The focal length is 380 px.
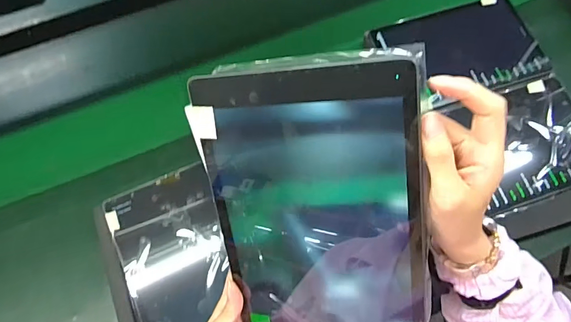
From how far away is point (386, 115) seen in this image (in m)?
0.24

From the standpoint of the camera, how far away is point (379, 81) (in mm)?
239

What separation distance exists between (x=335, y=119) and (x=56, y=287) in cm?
45.6

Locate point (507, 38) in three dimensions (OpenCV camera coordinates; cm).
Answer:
(36.2, -20.0, 59.7)

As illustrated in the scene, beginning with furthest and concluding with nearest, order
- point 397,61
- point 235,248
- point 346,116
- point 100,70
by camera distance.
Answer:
point 100,70 → point 235,248 → point 346,116 → point 397,61

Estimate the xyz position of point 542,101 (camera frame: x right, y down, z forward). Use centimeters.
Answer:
(38.7, -9.0, 54.5)

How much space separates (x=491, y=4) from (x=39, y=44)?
79.8 centimetres

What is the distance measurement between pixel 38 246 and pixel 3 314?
86 mm

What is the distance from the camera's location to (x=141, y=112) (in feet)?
1.91

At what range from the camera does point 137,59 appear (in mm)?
743

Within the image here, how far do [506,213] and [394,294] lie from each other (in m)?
0.30

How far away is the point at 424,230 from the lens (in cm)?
25.9

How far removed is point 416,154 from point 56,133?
523 mm

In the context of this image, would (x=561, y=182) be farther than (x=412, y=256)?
Yes

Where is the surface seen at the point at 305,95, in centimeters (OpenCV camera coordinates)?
(1.4, -4.4, 26.0)

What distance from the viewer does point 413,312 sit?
28.2 cm

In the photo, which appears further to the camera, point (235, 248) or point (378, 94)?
point (235, 248)

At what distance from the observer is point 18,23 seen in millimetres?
754

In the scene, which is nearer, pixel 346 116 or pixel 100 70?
pixel 346 116

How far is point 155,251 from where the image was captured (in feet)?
1.65

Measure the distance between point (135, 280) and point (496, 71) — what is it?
596 mm

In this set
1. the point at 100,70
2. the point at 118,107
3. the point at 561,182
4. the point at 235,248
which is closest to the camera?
the point at 235,248

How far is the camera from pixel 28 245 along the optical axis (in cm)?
52.9
